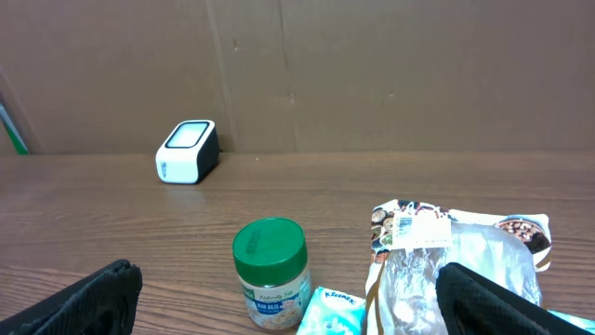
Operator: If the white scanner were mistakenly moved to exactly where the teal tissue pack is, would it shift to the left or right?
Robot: right
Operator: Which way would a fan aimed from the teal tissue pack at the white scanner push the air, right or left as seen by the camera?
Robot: left
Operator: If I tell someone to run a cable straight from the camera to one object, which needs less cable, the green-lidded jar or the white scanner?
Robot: the green-lidded jar
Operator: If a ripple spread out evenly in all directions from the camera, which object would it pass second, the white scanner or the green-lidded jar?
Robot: the white scanner
